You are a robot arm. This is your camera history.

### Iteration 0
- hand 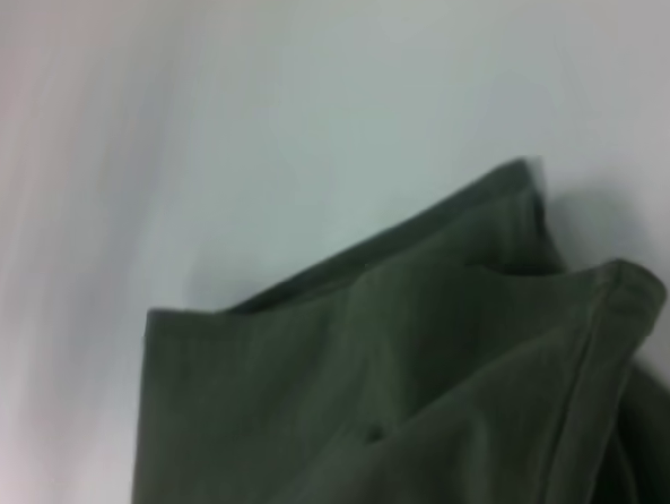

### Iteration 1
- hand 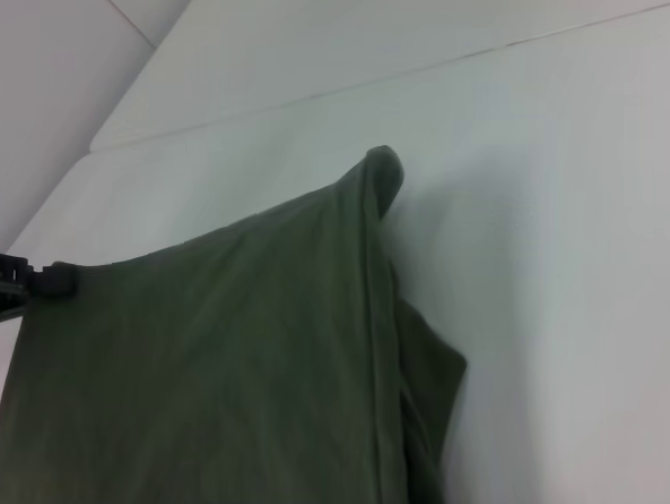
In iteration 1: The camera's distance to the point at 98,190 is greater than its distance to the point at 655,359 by 49.0 cm.
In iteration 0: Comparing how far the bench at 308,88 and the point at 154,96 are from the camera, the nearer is the bench at 308,88.
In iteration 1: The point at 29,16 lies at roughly 85.2 cm from the camera.
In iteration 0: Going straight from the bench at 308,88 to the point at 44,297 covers 29.0 cm.
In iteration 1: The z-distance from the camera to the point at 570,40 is 39.6 cm.
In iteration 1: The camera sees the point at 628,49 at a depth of 36.1 cm.
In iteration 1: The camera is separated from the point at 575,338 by 27.3 cm.
